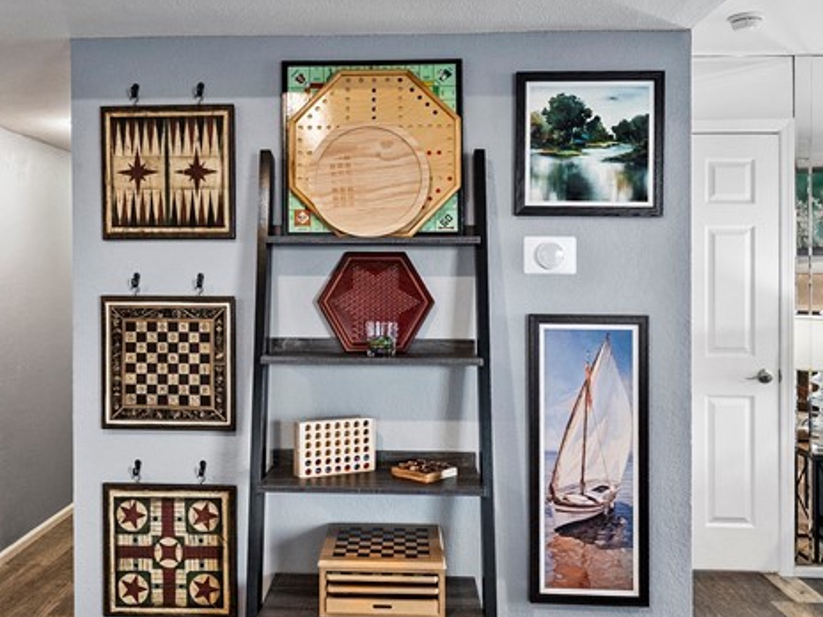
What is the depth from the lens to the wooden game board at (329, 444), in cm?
215.0
